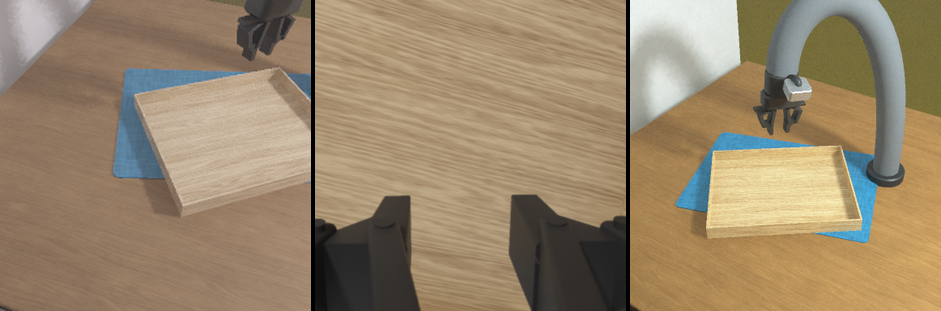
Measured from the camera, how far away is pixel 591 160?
12.10 inches

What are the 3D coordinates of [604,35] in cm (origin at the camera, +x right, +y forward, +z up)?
(8.4, 28.5, 7.6)

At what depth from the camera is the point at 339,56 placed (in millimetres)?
260

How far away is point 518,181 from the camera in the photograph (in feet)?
0.993

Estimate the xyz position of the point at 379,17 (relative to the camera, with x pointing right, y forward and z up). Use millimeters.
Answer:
(-55, 258, 83)

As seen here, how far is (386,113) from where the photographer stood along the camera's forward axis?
0.275 m

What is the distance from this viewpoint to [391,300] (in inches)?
2.70

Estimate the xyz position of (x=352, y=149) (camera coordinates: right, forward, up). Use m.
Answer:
(-0.076, 0.277, 0.004)

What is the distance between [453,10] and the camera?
0.264 metres

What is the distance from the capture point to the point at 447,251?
1.011 ft

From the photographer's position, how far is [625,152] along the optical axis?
31.0 centimetres

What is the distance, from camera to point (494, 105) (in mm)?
285
